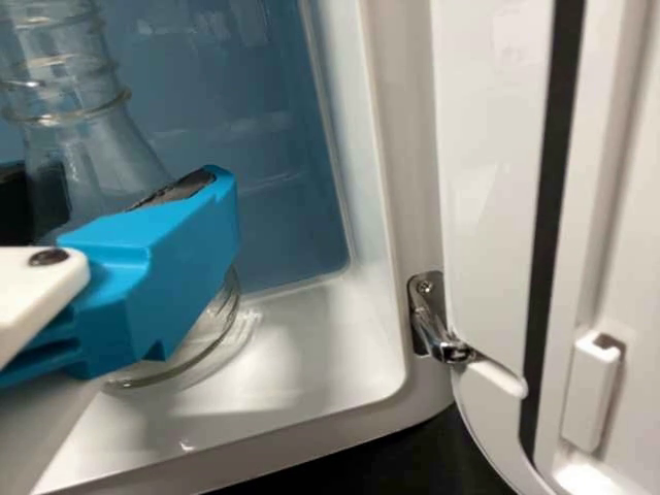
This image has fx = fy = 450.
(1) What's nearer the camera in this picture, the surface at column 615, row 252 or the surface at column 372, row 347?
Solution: surface at column 615, row 252
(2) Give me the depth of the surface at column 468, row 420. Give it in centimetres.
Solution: 15.2
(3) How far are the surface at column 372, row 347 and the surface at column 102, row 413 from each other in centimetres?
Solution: 11.3
